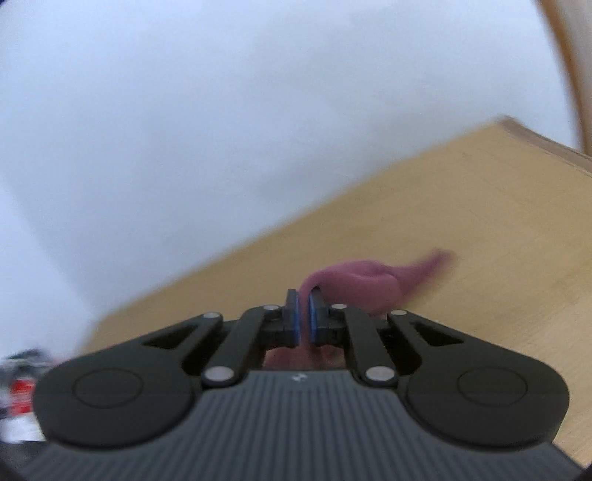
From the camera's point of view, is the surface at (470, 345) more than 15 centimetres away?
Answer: nope
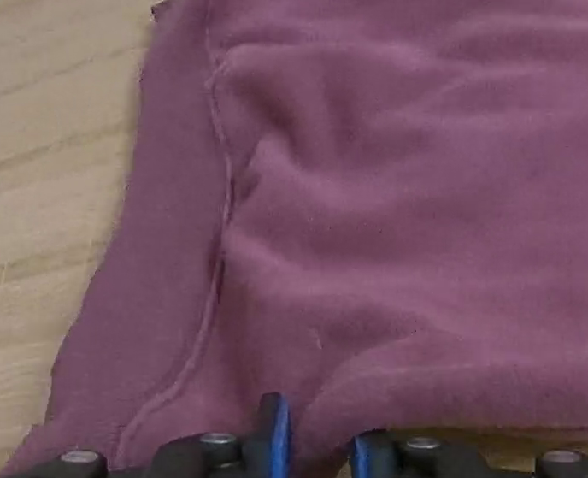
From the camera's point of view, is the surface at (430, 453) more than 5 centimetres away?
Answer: yep
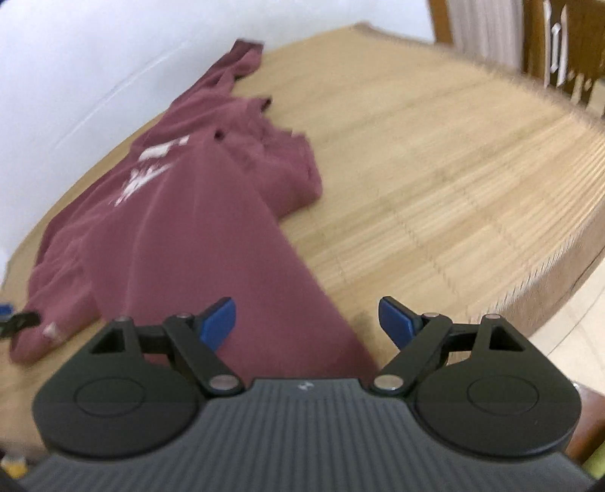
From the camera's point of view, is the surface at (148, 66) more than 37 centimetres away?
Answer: yep
